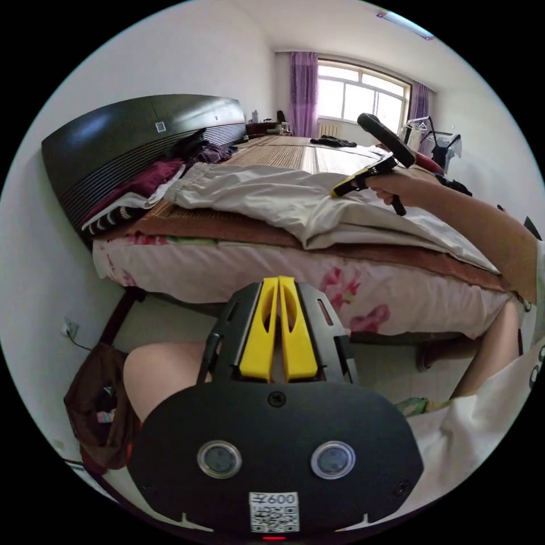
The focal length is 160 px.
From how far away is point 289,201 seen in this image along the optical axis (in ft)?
1.504

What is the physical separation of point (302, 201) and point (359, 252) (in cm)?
23.7

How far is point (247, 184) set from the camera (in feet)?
1.722

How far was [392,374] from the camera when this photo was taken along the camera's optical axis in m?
0.856

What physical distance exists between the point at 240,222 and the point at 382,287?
434 millimetres

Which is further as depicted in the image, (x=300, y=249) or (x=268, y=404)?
(x=300, y=249)

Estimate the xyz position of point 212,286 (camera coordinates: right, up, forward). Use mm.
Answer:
(-198, -30, 479)

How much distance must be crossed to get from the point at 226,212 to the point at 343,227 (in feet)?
1.178

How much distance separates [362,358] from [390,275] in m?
0.909

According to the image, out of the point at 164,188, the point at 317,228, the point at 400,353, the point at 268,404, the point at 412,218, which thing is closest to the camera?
the point at 268,404

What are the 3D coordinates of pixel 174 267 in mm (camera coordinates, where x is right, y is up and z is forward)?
(-331, 32, 466)

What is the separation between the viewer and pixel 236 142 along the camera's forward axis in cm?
201.0

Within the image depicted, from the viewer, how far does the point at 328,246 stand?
0.390 metres

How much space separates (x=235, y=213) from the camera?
475 mm

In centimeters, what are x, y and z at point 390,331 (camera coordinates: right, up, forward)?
(36.8, -17.4, 41.6)

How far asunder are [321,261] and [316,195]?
0.279 meters

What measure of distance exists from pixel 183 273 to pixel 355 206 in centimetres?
54.3

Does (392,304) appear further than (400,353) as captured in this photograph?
No

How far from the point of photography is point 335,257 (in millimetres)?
380

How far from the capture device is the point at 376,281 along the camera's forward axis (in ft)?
1.195

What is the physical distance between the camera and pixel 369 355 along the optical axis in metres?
0.971

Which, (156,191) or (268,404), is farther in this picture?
(156,191)

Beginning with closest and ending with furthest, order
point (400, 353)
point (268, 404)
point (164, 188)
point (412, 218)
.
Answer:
point (268, 404), point (412, 218), point (164, 188), point (400, 353)
